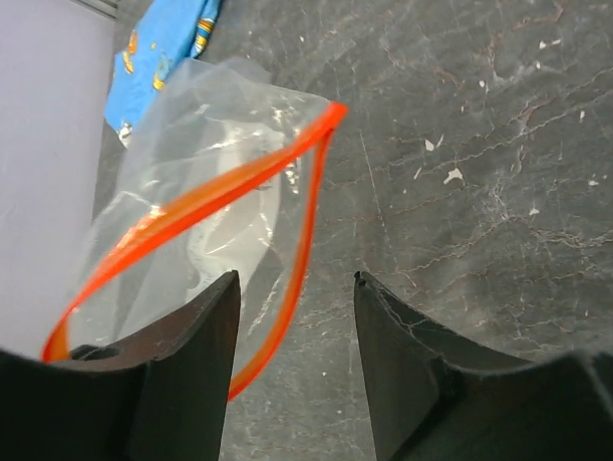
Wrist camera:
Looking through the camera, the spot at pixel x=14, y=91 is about 61.5 cm away.
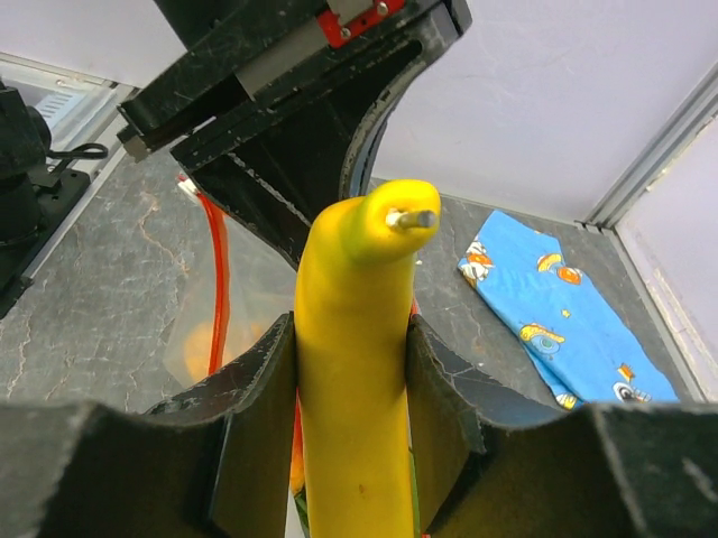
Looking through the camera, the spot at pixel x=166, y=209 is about 48.8 cm away.
